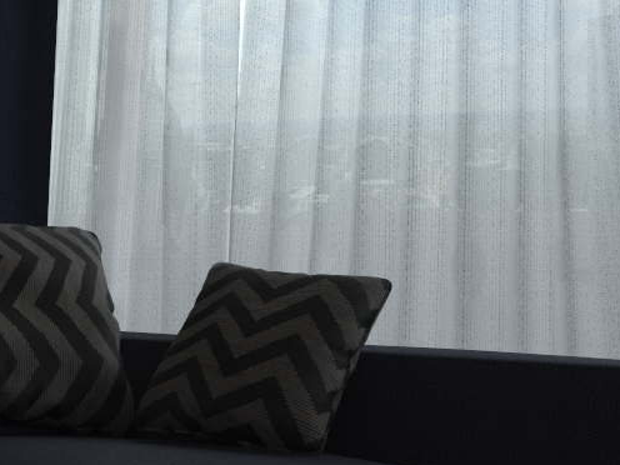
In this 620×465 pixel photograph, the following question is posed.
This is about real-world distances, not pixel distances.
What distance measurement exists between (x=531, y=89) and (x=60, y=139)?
143cm

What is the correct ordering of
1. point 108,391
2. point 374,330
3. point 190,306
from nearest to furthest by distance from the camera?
1. point 108,391
2. point 374,330
3. point 190,306

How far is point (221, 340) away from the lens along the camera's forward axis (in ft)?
6.78

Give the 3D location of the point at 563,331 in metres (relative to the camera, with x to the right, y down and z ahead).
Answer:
(0.58, 0.23, 2.58)

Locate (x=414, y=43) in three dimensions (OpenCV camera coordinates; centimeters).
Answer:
(27, -48, 280)

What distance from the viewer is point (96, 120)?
10.4ft

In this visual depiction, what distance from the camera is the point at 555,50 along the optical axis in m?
2.62

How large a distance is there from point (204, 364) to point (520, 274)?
91 centimetres

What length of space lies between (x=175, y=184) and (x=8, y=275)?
956mm

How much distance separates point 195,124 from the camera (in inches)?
123

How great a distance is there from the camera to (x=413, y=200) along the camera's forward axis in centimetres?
276

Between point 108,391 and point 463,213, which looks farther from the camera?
point 463,213

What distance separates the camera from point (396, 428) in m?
2.06

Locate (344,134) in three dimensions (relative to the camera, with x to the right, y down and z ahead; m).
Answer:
(0.09, -0.26, 2.91)

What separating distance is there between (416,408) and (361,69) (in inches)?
42.8

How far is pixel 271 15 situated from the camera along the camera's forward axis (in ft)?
9.92

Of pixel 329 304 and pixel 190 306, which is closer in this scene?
pixel 329 304

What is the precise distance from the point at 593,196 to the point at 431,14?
62 centimetres

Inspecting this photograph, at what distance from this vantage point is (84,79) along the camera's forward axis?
10.8ft

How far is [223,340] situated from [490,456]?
0.52m

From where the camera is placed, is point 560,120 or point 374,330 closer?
point 560,120

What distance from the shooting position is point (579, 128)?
8.52 ft

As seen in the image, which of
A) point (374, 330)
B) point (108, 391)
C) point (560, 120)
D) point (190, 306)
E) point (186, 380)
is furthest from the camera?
point (190, 306)
